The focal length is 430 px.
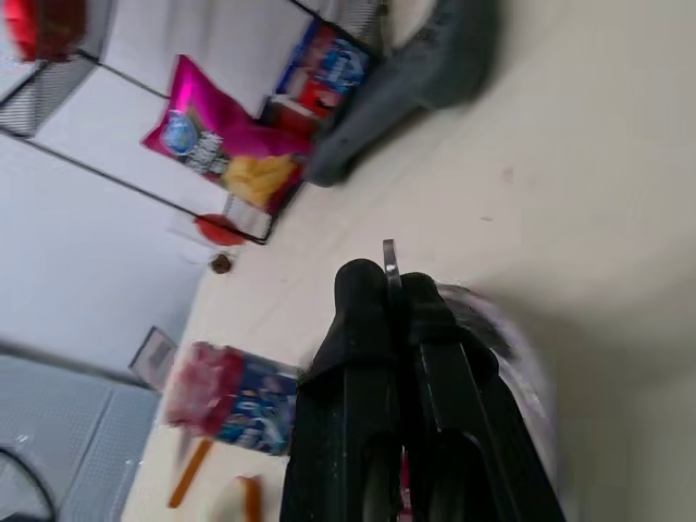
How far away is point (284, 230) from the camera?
0.549 m

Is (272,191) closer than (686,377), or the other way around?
(686,377)

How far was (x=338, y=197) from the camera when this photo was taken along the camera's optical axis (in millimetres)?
418

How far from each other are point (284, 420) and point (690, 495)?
0.218 m

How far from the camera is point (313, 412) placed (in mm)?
64

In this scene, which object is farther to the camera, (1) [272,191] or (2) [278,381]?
(1) [272,191]

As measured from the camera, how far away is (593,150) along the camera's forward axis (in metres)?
0.169

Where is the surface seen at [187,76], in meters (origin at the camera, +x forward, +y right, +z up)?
(0.475, -0.171, 0.207)

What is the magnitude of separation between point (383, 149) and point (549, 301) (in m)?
0.245

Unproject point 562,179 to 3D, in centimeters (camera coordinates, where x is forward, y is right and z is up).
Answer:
(17.6, 9.1, 3.4)

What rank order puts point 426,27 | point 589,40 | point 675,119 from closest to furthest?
point 675,119, point 589,40, point 426,27

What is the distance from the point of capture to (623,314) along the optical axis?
5.08 inches

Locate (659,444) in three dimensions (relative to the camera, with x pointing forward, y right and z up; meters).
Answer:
(0.108, 0.082, -0.047)

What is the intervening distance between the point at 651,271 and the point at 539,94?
123mm

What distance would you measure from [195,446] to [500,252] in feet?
1.385

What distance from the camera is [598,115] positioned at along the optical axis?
174mm

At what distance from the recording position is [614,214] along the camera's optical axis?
0.147 meters

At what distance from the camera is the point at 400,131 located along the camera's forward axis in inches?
13.76

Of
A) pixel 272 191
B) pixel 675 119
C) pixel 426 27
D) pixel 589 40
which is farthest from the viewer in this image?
pixel 272 191

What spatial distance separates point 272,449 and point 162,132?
15.97 inches

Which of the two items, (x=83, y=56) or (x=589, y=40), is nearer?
(x=589, y=40)

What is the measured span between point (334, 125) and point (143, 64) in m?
0.452

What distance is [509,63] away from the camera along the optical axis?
24.8 centimetres
